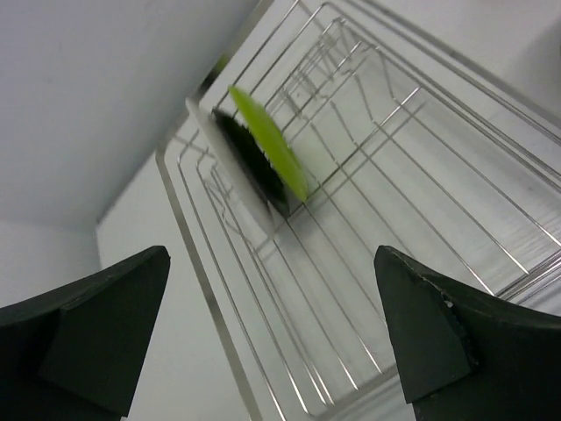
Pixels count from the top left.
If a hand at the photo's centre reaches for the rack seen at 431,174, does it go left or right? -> right
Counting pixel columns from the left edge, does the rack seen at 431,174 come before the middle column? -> no
